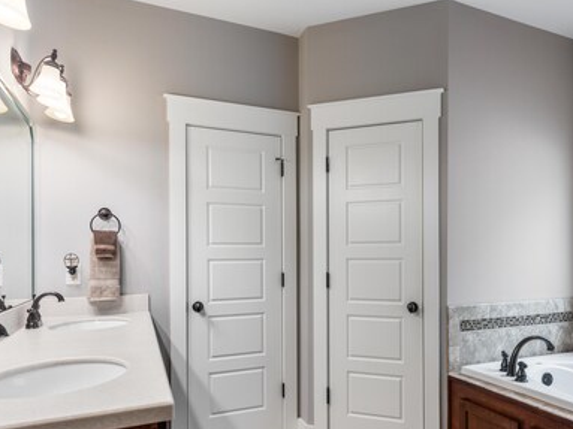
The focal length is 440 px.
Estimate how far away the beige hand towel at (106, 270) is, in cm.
239.1
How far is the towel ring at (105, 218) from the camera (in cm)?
246.9
